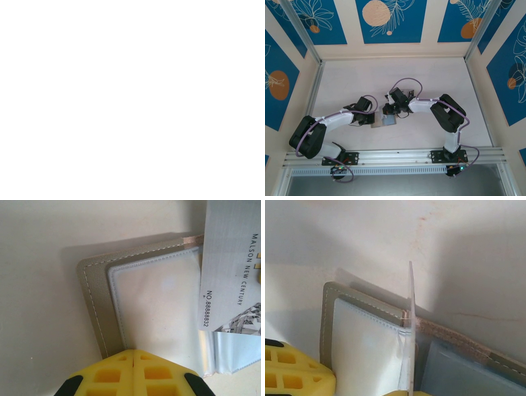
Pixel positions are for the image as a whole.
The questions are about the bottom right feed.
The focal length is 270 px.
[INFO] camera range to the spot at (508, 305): 0.095 metres
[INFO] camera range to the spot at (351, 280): 0.154 metres
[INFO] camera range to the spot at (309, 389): 0.135 metres
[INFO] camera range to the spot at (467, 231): 0.105 metres
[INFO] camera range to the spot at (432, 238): 0.116 metres
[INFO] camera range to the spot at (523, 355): 0.091 metres
